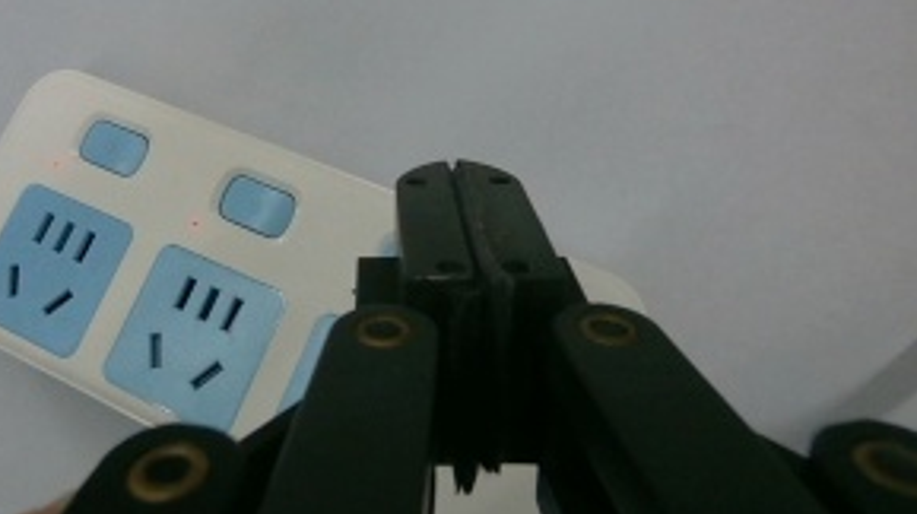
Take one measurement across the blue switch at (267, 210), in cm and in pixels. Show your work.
Real size ≈ 1.8 cm
Opposite edges: (227, 193), (291, 221)
Size in pixels = √((291 - 227)² + (221 - 193)²) = 70 px
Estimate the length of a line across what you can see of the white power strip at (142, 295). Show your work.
Real size ≈ 6.9 cm
Opposite edges: (92, 396), (224, 132)
Size in pixels = √((224 - 92)² + (396 - 132)²) = 295 px
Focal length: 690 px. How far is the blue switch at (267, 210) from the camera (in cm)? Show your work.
Depth = focal length · real size / size in pixels = 690 · 1.8 / 70 = 17.7 cm
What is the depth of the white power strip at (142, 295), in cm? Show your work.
Depth = focal length · real size / size in pixels = 690 · 6.9 / 295 = 16.1 cm
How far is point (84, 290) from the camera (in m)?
0.166
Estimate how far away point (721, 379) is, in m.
0.169
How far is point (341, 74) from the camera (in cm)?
20.7
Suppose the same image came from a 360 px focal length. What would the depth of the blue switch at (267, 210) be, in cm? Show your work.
Depth = focal length · real size / size in pixels = 360 · 1.8 / 70 = 9.3 cm
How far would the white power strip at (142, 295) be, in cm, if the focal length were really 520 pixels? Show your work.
Depth = focal length · real size / size in pixels = 520 · 6.9 / 295 = 12.2 cm
